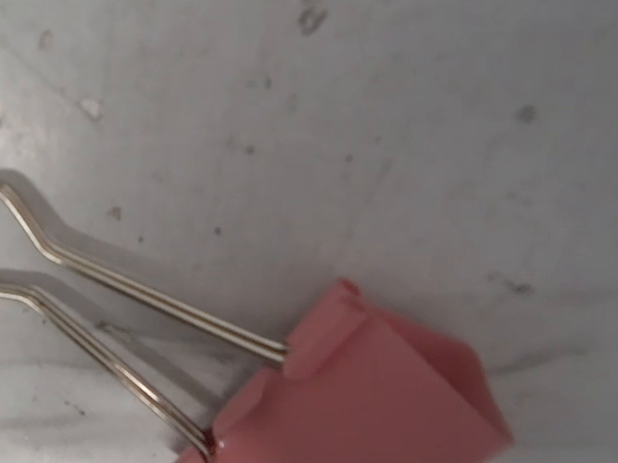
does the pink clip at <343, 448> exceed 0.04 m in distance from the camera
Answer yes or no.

yes

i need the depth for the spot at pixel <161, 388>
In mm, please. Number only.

90

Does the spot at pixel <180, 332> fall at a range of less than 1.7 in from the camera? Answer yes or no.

no

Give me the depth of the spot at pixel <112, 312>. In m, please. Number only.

0.082

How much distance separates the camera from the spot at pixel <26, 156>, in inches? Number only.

2.8

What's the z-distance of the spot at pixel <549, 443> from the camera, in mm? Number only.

98

